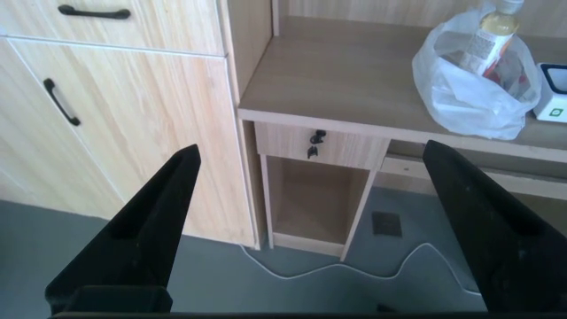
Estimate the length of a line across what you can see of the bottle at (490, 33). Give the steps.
Actual span ≈ 6.5 cm
Opposite edges: (479, 27), (508, 43)
Span in pixels = √((508 − 479)² + (43 − 27)²) = 33 px
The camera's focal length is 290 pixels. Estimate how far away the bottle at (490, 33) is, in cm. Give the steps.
Distance = focal length × actual span / span in pixels = 290 × 6.5 / 33 = 57.1 cm
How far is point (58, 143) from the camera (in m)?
0.764
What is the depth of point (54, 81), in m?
0.606
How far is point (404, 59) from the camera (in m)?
0.696
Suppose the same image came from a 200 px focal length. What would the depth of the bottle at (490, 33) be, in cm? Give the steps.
Distance = focal length × actual span / span in pixels = 200 × 6.5 / 33 = 39.4 cm
